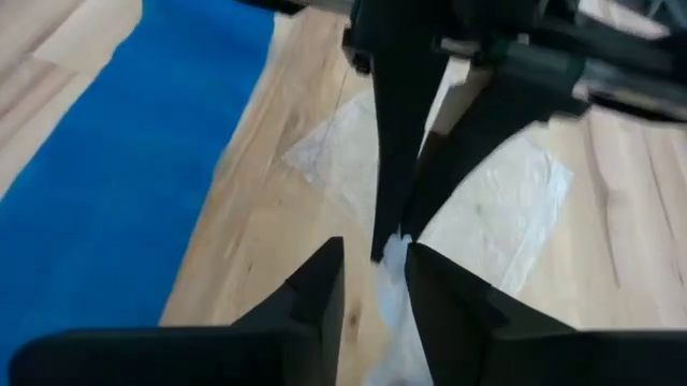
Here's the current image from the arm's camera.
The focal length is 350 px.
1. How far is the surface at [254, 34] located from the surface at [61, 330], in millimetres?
About 246 mm.
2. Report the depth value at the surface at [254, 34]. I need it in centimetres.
About 29.3 cm.
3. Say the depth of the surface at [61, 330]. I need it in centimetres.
About 17.6 cm.
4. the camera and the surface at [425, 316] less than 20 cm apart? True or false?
True.
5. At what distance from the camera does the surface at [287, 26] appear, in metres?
About 0.316 m.
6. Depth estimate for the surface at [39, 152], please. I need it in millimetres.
About 209 mm.
